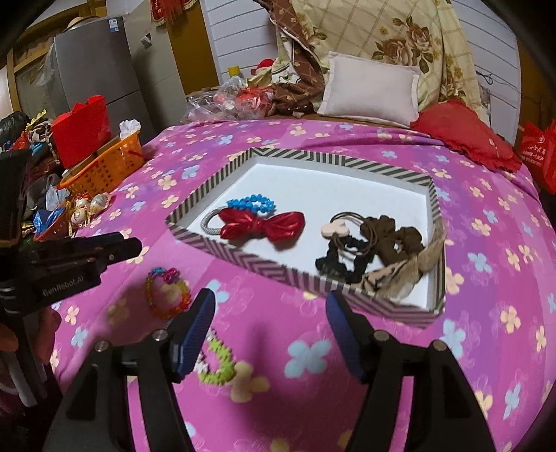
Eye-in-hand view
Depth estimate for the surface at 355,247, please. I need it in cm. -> Its depth is about 22.2 centimeters.
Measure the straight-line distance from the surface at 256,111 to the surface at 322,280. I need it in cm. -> Roughly 84.3 centimeters in a straight line.
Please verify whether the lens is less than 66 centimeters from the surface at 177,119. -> No.
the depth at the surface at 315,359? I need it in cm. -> The depth is 15.4 centimeters.
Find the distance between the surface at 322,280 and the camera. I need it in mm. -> Maybe 166 millimeters.
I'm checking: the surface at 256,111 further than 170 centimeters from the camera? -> No.
